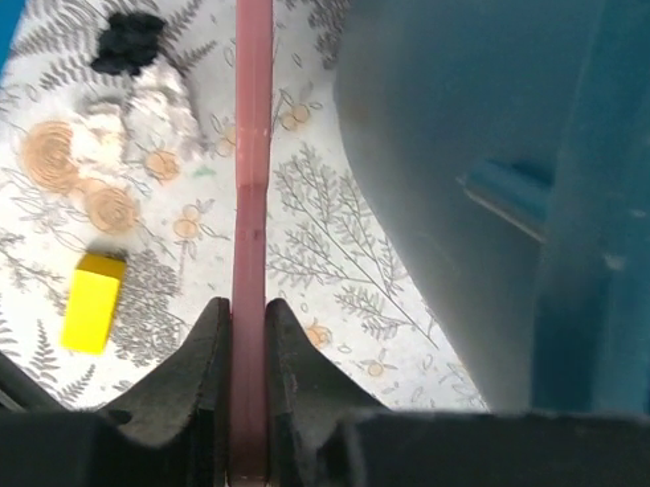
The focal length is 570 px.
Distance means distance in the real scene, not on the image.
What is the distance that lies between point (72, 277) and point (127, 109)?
4.12 inches

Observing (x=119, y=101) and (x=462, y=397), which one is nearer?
(x=119, y=101)

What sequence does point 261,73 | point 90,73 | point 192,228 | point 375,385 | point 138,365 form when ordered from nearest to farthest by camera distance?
point 261,73
point 90,73
point 192,228
point 138,365
point 375,385

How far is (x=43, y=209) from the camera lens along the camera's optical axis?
30.5 centimetres

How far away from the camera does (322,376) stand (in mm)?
93

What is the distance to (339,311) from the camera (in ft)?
1.170

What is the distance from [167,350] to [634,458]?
337mm

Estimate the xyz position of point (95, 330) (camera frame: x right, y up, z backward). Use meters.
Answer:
(-0.129, -0.049, -0.308)

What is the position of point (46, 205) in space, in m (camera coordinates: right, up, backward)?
(-0.156, 0.021, -0.305)

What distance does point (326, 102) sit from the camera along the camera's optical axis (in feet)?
1.024

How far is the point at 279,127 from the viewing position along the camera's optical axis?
313mm

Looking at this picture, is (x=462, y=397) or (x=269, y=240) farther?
(x=462, y=397)

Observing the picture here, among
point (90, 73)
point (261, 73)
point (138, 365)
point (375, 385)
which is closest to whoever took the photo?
point (261, 73)

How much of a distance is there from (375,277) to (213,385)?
268 millimetres

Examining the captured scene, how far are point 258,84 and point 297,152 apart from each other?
188mm

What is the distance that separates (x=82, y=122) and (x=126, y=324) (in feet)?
0.404

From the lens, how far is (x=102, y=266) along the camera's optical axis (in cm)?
30.7

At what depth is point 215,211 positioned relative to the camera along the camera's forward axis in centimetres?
32.2

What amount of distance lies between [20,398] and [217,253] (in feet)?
0.532

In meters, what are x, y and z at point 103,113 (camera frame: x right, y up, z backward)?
(-0.119, 0.070, -0.294)

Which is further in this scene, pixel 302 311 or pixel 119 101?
pixel 302 311

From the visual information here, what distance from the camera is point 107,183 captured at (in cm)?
30.7

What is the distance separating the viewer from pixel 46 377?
0.340 m
